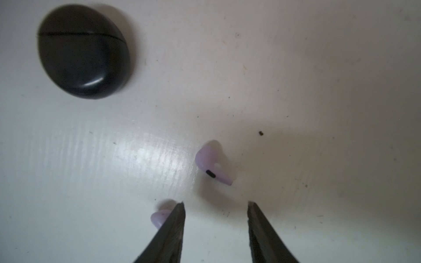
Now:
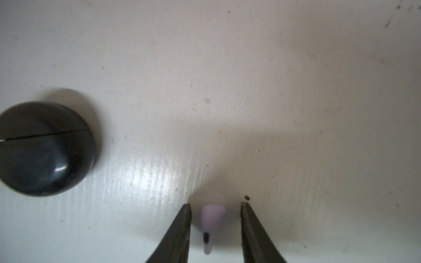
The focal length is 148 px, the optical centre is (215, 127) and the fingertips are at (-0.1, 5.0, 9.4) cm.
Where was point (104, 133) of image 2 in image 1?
[137, 53]
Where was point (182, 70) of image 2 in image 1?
[218, 1]
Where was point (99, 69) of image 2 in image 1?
out of view
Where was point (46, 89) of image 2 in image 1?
[89, 2]
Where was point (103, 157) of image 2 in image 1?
[134, 77]
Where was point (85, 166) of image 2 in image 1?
[119, 79]
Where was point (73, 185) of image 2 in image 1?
[106, 94]
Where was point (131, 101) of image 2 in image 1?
[166, 26]
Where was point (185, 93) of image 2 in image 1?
[218, 24]
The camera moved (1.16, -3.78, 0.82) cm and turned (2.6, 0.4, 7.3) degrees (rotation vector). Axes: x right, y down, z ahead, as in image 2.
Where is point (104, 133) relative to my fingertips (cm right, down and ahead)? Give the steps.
Match in image 1: (137, 53)
Lens distortion: small, but non-square pixels can throw off triangulation
Depth by eye ≈ 9.1 cm
Right of the camera = (x - centre x) · depth / focal length = (104 - 215) · 9.1 / 148 = -6.8 cm
Down from the camera = (y - centre y) · depth / focal length = (133 - 127) · 9.1 / 148 = 0.4 cm
From the fingertips = (right, down, depth) - fingertips = (-6.8, 0.4, 9.1) - (-0.1, 5.0, 9.4) = (-6.7, -4.6, -0.3) cm
Would closing now pinch that exact spot? no
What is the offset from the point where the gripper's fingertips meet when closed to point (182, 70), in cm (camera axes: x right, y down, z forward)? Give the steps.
Match in image 1: (218, 1)
Lens distortion: small
Corrected for the turn = (218, 1) rotated by (-2.6, -0.4, -7.3) degrees = (202, 13)
Shift in y = 13 - 70 = -57 px
Pixels from centre = 13 - 127 = -114 px
Depth = (focal length · move down - pixels from centre · move ahead) / shift = (148 · (-3.78) - (-114) · 0.82) / (-57) = (-559.44 - (-93.48)) / (-57) = -465.96 / (-57) = 8.2 cm
Right of the camera ≈ -1.9 cm
Down from the camera ≈ -3.0 cm
From the fingertips = (right, down, depth) - fingertips = (-1.9, -3.0, 8.2) - (-0.1, 5.0, 9.4) = (-1.8, -8.0, -1.2) cm
Would closing now pinch that exact spot? no
